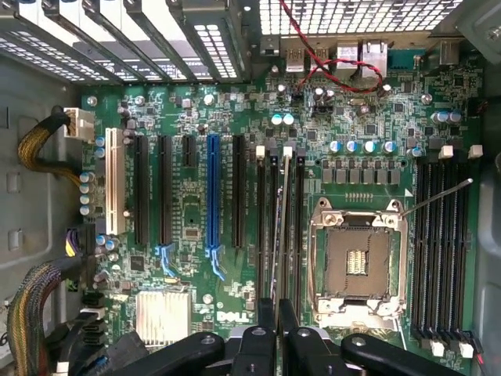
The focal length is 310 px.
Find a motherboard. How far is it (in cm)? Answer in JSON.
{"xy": [230, 196], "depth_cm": 25.5}
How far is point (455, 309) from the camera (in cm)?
23.8
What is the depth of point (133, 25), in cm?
15.9
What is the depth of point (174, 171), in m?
0.26
